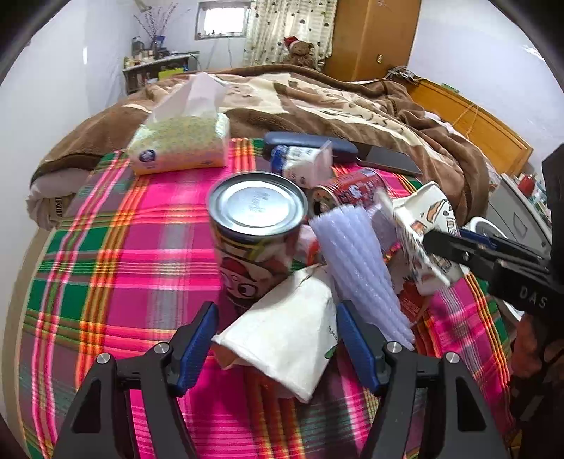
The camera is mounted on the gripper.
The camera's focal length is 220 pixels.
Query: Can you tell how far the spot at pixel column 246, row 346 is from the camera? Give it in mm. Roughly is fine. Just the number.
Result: 88
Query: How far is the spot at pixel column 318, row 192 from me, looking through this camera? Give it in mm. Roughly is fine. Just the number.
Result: 192
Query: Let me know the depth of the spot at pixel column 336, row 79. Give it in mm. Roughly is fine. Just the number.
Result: 1662
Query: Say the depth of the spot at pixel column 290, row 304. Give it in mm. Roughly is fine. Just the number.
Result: 110
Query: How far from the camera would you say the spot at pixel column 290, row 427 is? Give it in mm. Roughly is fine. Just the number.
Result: 105
